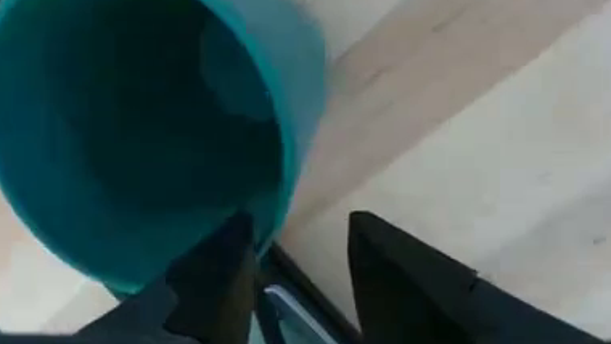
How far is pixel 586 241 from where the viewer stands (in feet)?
0.674

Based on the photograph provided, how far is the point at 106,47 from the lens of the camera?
0.157 meters

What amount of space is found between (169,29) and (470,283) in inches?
5.81

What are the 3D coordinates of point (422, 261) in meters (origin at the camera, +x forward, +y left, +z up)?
(0.087, -0.018, -0.014)

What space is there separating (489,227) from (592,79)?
0.064 metres

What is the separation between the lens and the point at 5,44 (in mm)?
116

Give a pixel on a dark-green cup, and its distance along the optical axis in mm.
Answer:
(131, 102), 175 mm

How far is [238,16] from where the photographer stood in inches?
4.01

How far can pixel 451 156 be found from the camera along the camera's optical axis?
20.5cm

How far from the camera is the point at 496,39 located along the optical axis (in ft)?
0.618

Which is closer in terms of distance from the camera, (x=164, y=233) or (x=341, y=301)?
(x=164, y=233)

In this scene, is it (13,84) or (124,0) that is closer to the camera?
(13,84)

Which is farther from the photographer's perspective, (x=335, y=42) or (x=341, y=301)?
(x=341, y=301)

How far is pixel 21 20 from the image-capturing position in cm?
11.5

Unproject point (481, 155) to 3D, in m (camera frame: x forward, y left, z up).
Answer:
(0.203, -0.065, 0.007)

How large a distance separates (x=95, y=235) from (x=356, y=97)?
0.365 feet

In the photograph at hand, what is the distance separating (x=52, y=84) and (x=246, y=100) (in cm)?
8.4

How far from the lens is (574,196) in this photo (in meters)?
0.201
